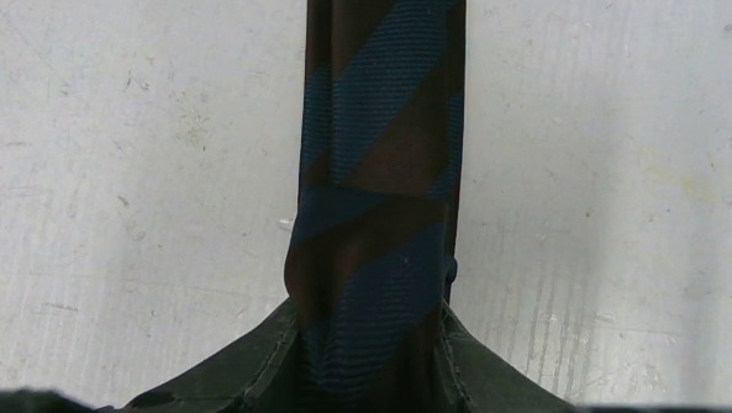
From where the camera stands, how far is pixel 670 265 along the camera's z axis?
5.95 inches

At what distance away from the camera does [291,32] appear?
172mm

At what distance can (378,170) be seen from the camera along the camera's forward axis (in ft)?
0.422

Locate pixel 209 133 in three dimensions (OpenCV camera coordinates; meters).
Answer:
(-0.048, -0.022, 0.167)

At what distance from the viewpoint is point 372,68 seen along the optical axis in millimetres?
139

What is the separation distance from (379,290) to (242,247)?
59 mm

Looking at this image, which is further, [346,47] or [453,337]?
[346,47]

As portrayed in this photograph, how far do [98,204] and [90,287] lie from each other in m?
0.025

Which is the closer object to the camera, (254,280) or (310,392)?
(310,392)

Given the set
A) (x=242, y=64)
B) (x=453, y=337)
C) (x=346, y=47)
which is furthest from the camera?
(x=242, y=64)

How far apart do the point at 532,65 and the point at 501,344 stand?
3.36 inches

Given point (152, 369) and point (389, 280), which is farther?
point (152, 369)

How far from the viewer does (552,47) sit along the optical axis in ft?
0.544

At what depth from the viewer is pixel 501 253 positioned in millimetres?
155

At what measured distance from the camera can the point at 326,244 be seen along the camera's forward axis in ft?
0.402

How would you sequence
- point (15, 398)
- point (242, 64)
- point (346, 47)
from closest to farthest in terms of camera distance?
point (15, 398) < point (346, 47) < point (242, 64)

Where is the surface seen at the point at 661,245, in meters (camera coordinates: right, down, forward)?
(0.087, 0.012, 0.152)

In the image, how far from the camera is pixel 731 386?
0.471 feet

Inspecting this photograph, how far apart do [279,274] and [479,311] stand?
59mm

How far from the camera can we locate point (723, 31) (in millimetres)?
163

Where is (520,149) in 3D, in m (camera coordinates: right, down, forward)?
(0.047, -0.017, 0.160)

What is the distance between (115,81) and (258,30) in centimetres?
4.8

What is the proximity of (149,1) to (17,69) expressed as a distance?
47 mm
